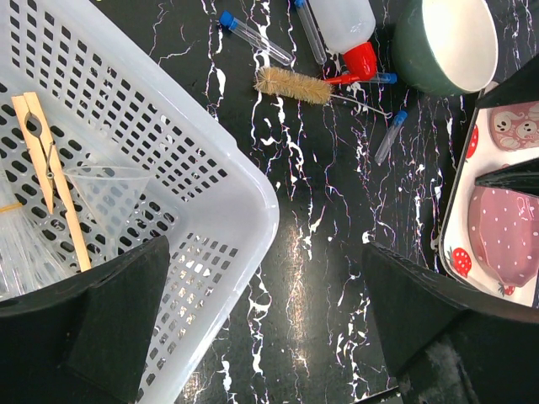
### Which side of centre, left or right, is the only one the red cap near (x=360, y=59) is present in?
right

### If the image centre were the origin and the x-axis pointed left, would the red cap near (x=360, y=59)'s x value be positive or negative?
negative

